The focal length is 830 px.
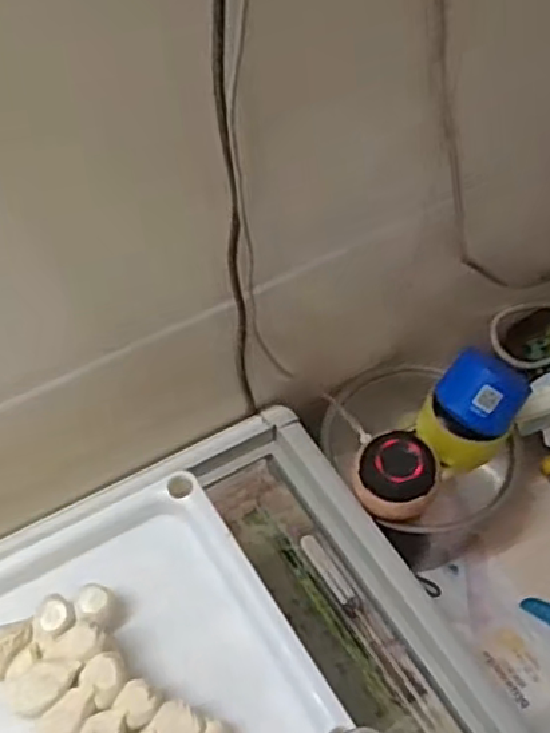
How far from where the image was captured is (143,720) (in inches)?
20.83

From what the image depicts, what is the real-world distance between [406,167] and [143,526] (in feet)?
1.171

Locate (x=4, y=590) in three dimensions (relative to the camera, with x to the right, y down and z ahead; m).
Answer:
(-0.210, 0.174, 0.618)

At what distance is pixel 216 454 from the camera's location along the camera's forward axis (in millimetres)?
791

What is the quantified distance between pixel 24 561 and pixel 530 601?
20.42 inches

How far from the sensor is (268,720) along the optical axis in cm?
57.2

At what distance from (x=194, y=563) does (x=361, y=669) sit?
18.4 centimetres

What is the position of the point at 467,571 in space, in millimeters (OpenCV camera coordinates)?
(206, 222, 868)

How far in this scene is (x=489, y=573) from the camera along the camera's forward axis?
0.867 metres

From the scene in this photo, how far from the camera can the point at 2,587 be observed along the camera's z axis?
618 mm

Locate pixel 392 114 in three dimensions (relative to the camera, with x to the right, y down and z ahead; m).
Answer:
(0.085, -0.176, 0.661)

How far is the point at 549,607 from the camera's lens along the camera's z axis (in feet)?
2.756

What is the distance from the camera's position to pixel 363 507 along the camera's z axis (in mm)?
755

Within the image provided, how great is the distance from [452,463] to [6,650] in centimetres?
45.0

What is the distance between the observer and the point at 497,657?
78.8 centimetres

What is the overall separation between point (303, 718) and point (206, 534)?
0.160 m

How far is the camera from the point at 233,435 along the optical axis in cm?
79.8

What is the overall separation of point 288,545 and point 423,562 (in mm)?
216
